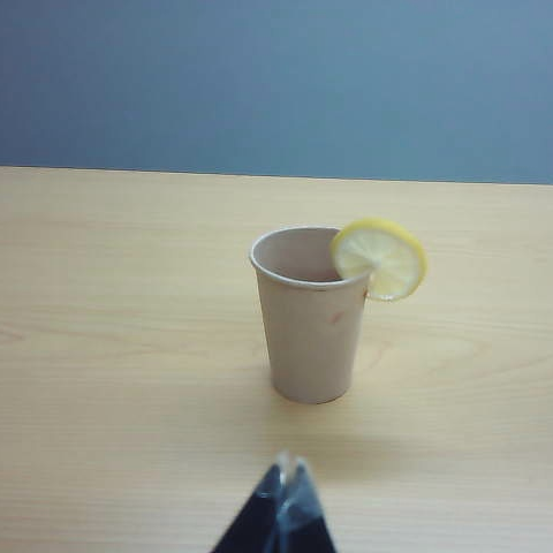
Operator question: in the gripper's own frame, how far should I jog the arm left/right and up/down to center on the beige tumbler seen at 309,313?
Left 7 mm and down 76 mm
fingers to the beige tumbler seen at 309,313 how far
About 192 mm
